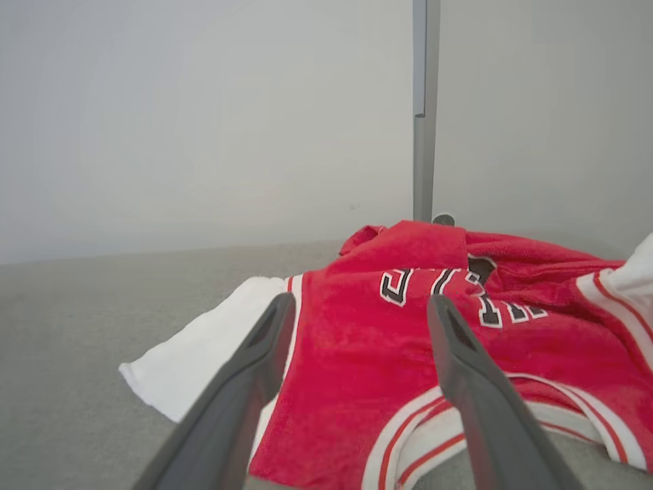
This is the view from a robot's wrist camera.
Operator: Who's farther from the camera here, point <166, 171> or point <634, 459>?
[A] point <166, 171>
[B] point <634, 459>
Robot: A
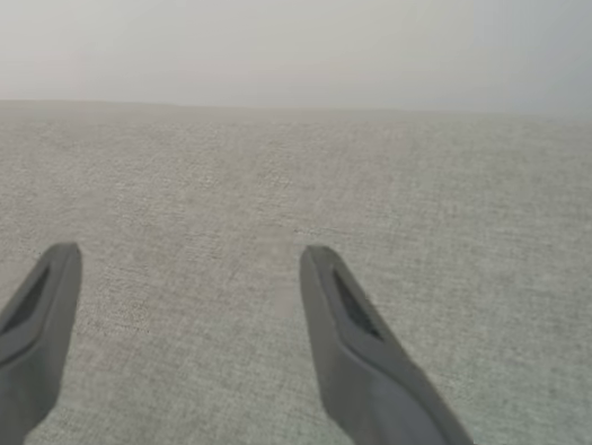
Operator: Who's farther from the camera here, point <109, 162> or point <106, 60>?
[A] point <109, 162>
[B] point <106, 60>
Robot: B
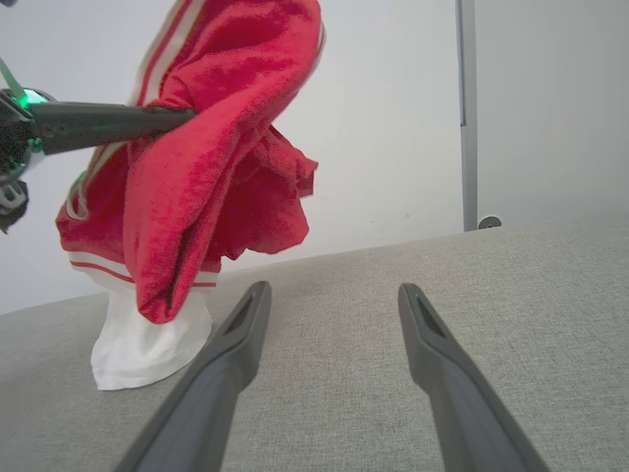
Operator: Who's farther from the camera here, the white sleeve at pixel <141, 354> or point <196, 54>?
[A] point <196, 54>
[B] the white sleeve at pixel <141, 354>
Robot: B
